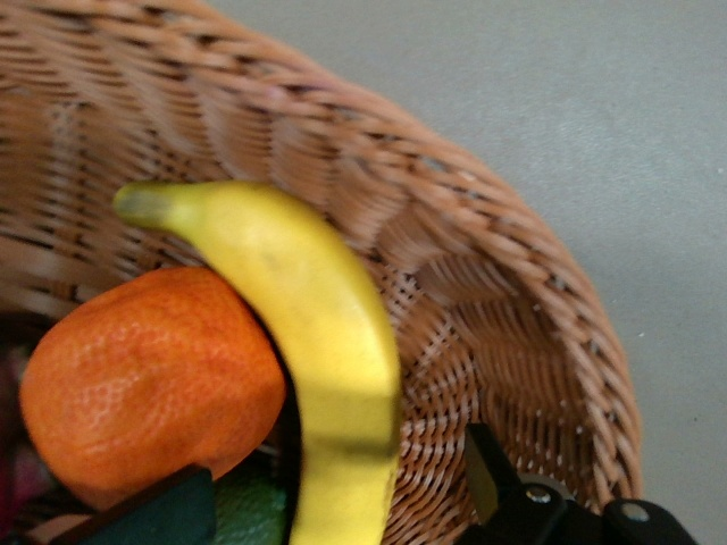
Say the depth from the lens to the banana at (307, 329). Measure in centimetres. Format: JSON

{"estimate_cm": 13.6}

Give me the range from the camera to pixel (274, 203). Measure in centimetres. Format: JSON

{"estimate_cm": 13.7}

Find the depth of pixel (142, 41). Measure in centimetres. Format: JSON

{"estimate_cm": 10.3}

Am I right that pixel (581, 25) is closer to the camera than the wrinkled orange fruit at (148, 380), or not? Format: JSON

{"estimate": false}

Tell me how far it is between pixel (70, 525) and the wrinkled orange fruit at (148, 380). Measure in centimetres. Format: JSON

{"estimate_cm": 3.6}

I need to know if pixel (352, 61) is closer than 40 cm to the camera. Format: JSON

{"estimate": true}

